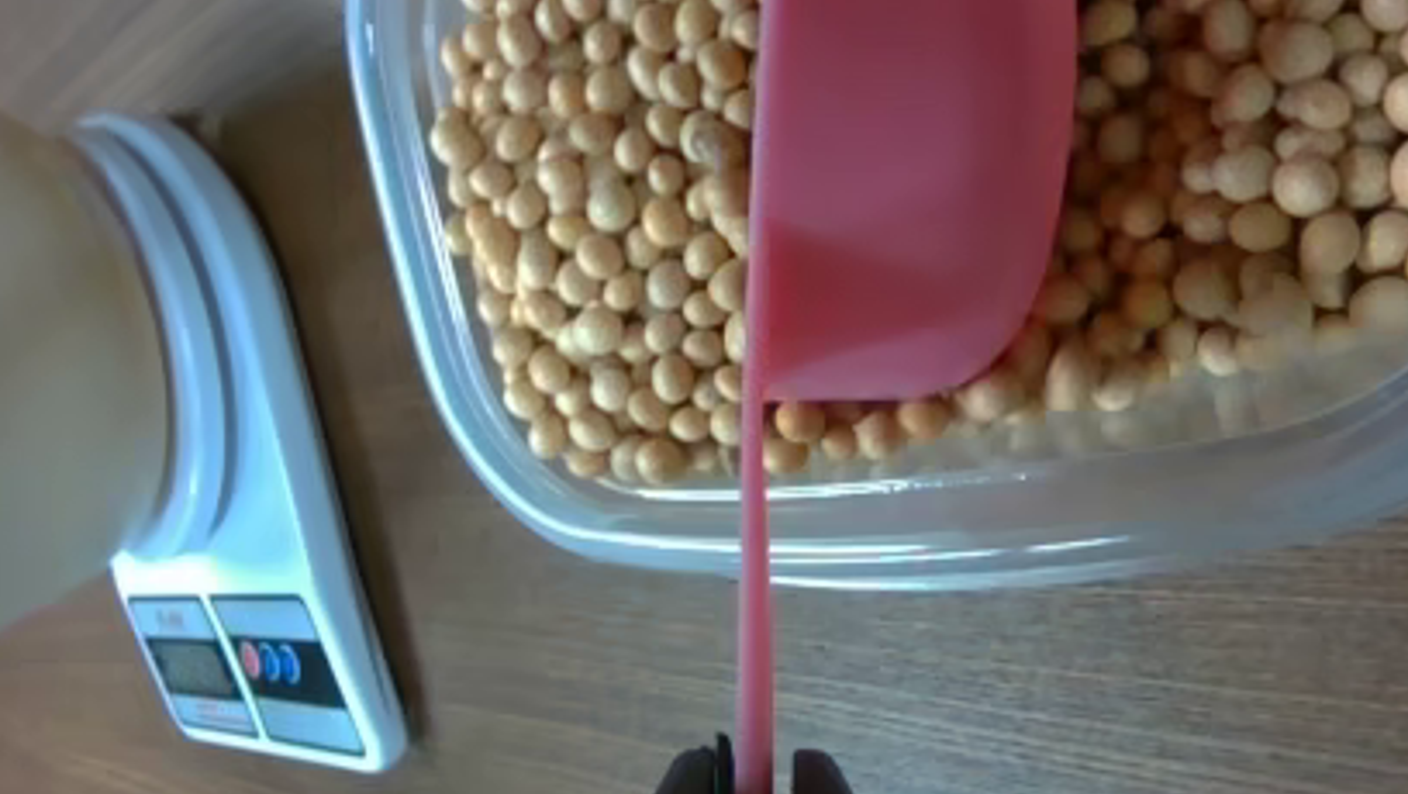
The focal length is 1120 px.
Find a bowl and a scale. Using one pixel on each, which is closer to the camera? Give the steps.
Bowl: pixel (1257, 464), depth ≈ 10.6 cm
Scale: pixel (236, 567), depth ≈ 35.2 cm
Compare the depths: 10.6 < 35.2
Answer: bowl
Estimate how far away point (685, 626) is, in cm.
26.1
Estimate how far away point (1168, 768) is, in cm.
19.2
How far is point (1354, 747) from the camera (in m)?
0.171
